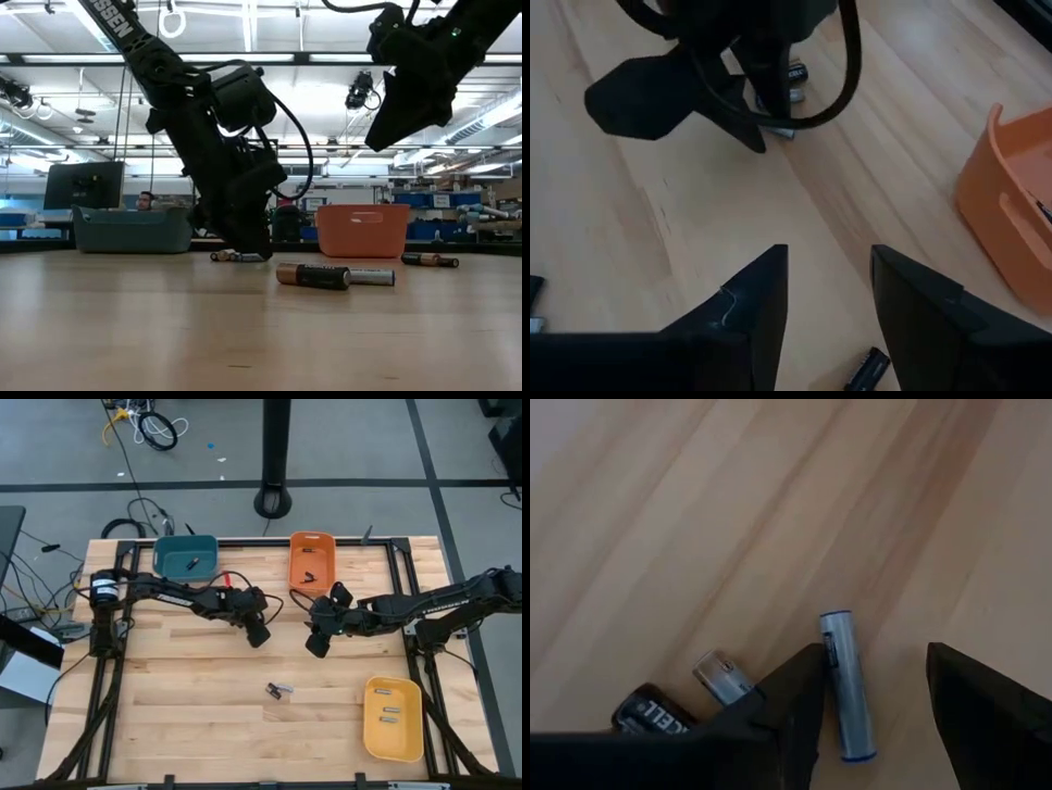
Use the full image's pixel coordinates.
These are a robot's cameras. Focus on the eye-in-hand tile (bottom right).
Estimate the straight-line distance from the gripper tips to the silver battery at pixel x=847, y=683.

1.3 centimetres

